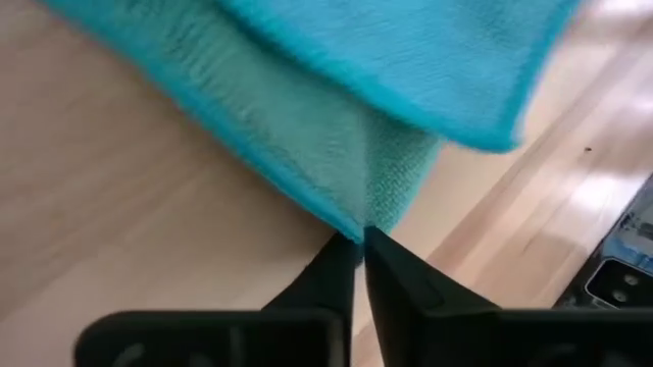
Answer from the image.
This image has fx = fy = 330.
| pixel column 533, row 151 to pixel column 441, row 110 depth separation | 5.2 cm |
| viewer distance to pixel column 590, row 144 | 20.4 cm |
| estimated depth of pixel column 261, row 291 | 9.8 cm |
